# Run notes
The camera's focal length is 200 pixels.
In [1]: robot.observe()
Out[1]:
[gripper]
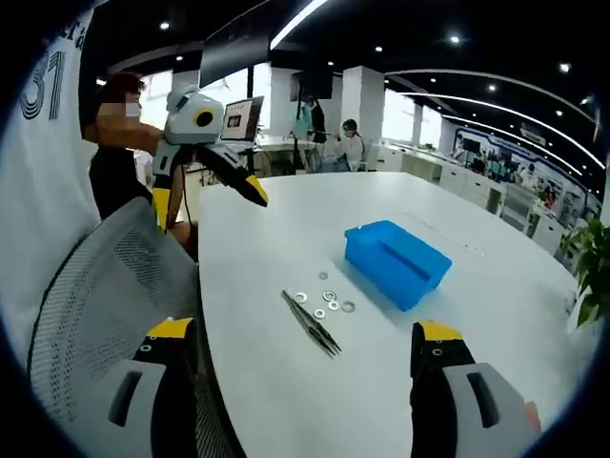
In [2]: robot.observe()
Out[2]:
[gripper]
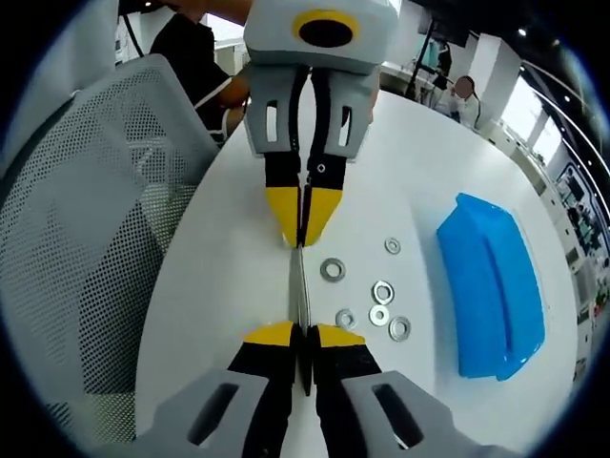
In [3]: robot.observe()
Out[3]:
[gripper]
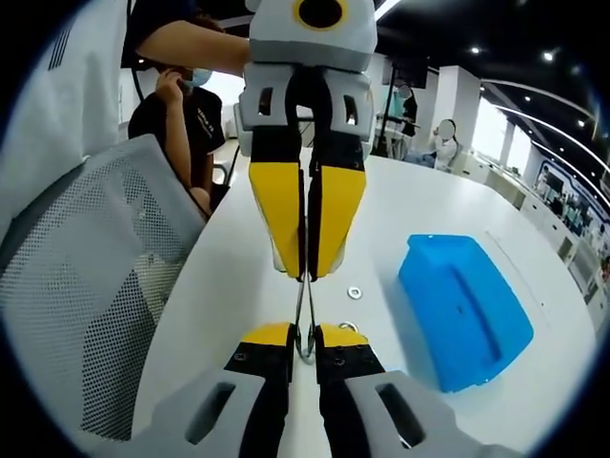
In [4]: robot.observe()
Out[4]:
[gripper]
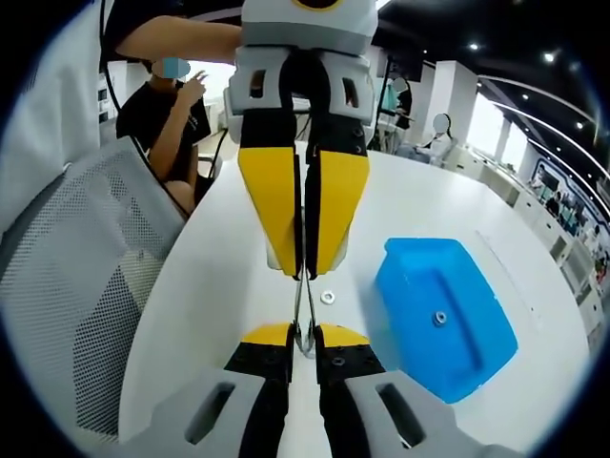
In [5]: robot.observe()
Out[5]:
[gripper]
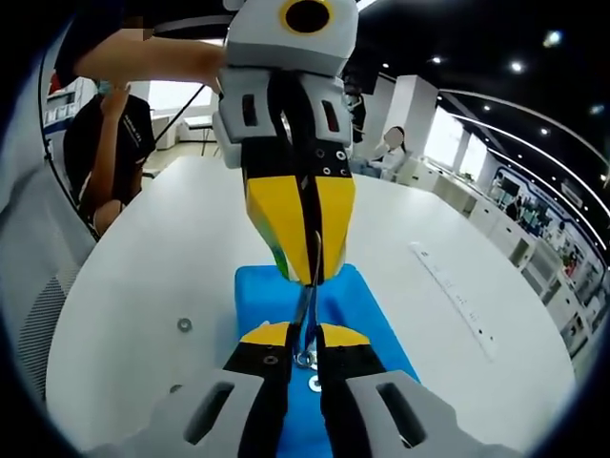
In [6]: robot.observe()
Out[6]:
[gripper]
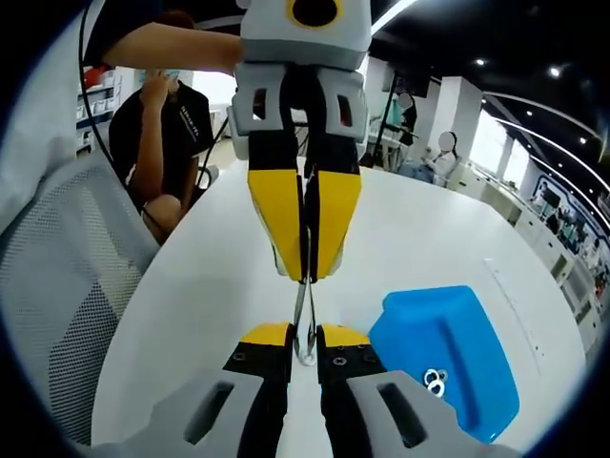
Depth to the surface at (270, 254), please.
Estimated at 24 cm.
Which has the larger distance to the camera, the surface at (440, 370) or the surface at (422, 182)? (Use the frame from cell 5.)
the surface at (422, 182)
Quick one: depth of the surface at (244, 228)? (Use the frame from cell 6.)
Maybe 28 cm.
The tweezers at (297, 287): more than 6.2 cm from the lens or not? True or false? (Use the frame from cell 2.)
true
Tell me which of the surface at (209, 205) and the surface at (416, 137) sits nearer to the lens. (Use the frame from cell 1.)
That would be the surface at (209, 205).
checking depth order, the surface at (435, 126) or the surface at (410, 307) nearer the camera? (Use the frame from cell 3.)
The surface at (410, 307), by the look of it.
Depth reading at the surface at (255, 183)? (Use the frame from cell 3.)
About 8 cm.
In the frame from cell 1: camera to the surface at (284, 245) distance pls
That's 43 cm.
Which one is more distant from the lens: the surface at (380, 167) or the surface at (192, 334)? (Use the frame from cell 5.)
The surface at (380, 167) is the farther one.
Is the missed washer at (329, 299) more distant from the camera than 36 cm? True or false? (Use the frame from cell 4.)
false
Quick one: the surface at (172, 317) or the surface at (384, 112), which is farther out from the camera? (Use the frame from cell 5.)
Farther: the surface at (384, 112)
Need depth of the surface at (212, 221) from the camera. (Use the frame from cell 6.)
About 28 cm from the camera.
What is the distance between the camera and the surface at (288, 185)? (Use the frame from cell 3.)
It's about 8 cm away.
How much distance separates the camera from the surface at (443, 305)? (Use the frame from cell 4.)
That's 19 cm.
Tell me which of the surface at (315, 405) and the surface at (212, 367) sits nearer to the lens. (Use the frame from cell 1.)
Looks like the surface at (315, 405).
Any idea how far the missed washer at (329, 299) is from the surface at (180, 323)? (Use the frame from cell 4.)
Best guess: 15 cm.
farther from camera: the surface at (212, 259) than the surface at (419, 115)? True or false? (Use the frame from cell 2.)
false
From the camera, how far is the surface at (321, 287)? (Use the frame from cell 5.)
That's 21 cm.
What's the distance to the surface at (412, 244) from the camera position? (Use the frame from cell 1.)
Depth: 36 cm.
